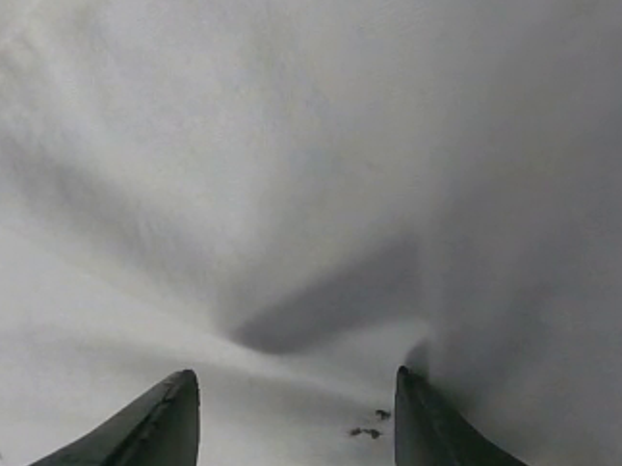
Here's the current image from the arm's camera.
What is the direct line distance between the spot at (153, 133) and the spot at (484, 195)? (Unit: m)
0.065 meters
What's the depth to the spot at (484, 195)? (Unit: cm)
12.4 centimeters
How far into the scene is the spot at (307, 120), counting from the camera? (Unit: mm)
132 millimeters
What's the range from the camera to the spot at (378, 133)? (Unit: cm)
12.7 centimeters
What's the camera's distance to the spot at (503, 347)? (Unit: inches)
5.3 inches
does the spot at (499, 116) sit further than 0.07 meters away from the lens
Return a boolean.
true
